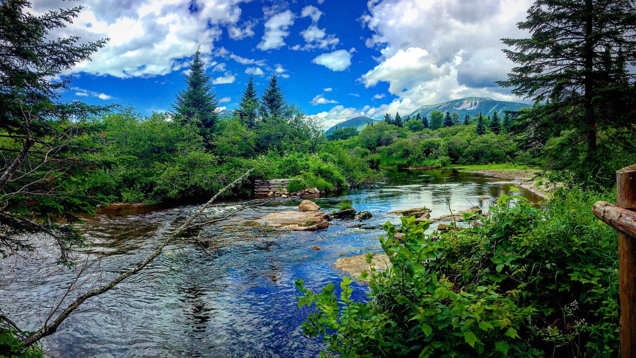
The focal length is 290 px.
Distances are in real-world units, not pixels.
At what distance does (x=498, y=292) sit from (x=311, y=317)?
246 cm

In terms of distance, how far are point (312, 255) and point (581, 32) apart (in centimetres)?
1156

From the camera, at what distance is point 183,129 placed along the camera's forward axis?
23234mm

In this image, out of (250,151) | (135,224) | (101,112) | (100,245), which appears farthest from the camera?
(250,151)

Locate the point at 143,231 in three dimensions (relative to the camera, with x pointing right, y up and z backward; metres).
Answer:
(-6.90, -2.07, -11.59)

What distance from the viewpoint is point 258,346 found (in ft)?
15.8

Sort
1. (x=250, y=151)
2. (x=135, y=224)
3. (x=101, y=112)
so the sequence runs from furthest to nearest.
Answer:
(x=250, y=151) > (x=135, y=224) > (x=101, y=112)

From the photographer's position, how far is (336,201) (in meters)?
19.2

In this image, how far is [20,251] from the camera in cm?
879

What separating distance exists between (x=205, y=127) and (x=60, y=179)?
91.4 ft

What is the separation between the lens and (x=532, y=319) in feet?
10.2

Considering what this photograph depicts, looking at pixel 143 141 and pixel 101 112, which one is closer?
pixel 101 112

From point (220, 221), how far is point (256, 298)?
8.21 m

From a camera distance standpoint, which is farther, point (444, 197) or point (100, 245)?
point (444, 197)

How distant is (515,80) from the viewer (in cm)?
1088

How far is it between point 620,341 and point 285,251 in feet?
25.4

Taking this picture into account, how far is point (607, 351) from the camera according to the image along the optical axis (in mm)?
2695

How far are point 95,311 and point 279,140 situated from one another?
26.9 m

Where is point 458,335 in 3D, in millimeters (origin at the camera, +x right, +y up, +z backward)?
(1185, -1316, -2459)

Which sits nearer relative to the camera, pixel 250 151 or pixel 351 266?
pixel 351 266

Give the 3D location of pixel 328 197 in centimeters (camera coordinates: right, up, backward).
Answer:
(75, -135, -2138)

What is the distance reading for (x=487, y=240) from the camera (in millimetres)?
3918

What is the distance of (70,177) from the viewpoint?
5305 millimetres
